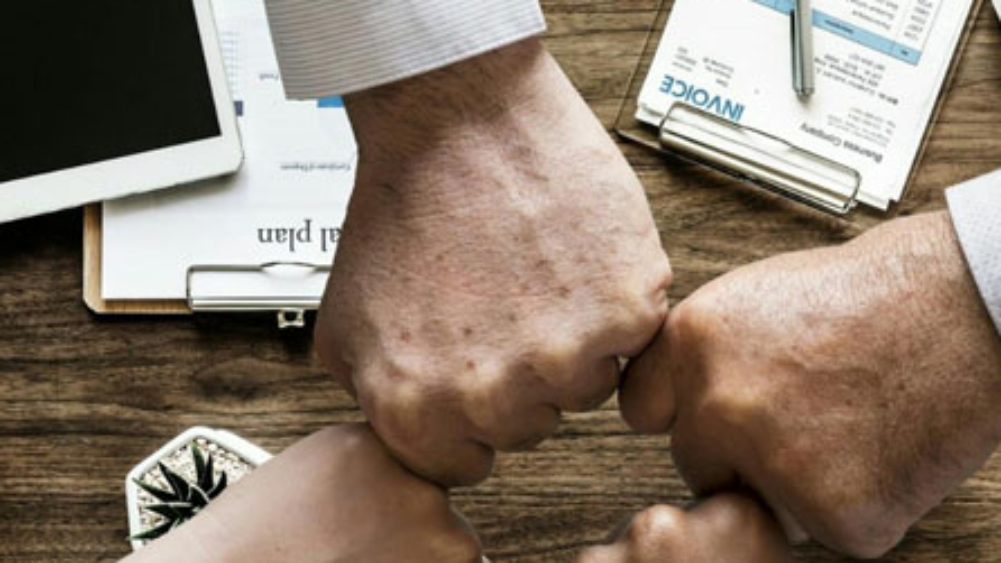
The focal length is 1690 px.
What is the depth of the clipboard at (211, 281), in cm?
109.1
